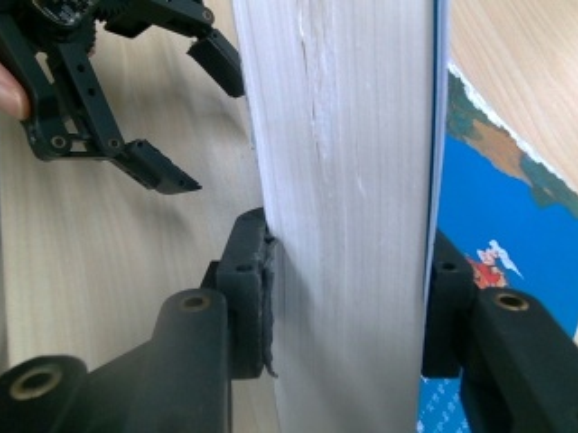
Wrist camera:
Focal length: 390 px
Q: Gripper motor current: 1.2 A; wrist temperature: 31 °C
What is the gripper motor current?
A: 1.2 A
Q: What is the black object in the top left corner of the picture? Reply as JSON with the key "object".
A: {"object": "robotic gripper"}
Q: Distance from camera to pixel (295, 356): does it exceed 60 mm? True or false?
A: True
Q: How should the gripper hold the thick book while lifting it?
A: Keep a firm, even grip on both covers so the book doesn't slip or fall open, and lift it slowly.
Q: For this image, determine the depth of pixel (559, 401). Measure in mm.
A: 47
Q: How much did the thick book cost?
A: The photo doesn't show what the book cost, so I can't tell.
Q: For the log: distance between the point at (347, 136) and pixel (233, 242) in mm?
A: 34
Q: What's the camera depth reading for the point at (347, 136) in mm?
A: 76
